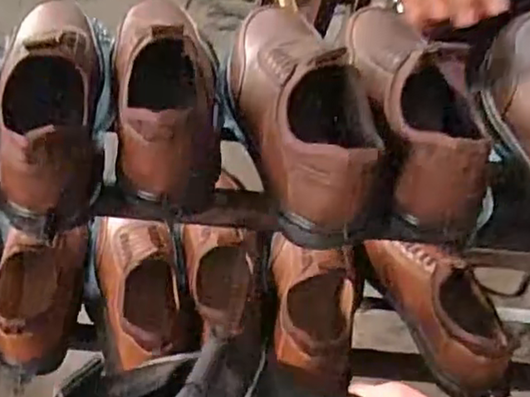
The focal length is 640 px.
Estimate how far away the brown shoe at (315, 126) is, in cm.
56.1
